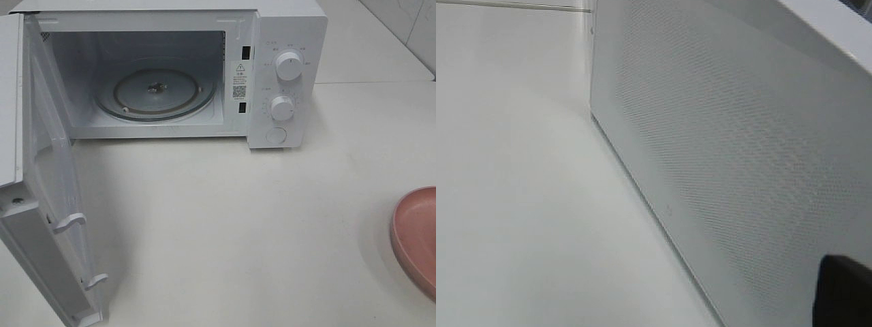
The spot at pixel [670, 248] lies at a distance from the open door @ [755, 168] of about 164 millimetres.
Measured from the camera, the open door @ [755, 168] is 293 millimetres away.
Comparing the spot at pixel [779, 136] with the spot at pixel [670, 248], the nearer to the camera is the spot at pixel [779, 136].
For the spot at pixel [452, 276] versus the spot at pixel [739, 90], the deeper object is the spot at pixel [452, 276].
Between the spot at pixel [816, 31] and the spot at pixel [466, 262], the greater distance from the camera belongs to the spot at pixel [466, 262].
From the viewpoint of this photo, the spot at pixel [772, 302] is 316 millimetres away.
